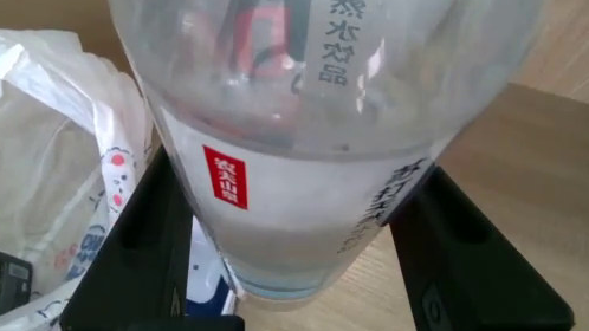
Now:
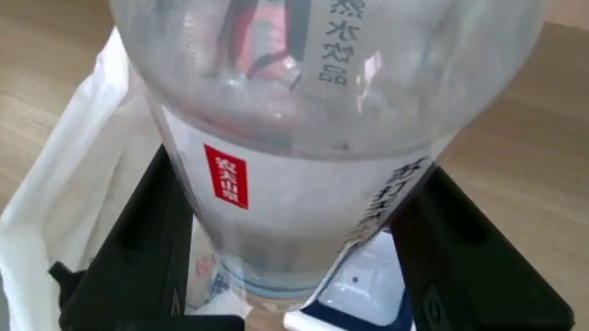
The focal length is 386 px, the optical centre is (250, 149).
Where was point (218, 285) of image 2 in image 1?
[71, 274]
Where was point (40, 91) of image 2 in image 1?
out of view
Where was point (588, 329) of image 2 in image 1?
[392, 302]
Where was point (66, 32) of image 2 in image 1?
out of view
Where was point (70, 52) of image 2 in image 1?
out of view
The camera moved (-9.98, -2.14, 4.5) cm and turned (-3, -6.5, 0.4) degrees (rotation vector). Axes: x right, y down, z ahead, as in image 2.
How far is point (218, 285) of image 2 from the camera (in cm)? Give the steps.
In image 1: (71, 274)
Lens distortion: small
Corrected for the turn = (71, 274) rotated by (3, 6.5, -0.4) degrees = (125, 248)
Disparity in x = 125 - 218 = -93 px
Pixels from centre = 125 - 250 = -125 px
Depth = (focal length * move right - pixels from centre * move ahead) / disparity = (386 * (-9.98) - (-125) * 4.5) / (-93) = (-3852.28 - (-562.5)) / (-93) = -3289.78 / (-93) = 35.4 cm
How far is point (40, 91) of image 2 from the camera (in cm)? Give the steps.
In image 1: out of view, so can't triangulate
Estimated depth ≈ 49.8 cm
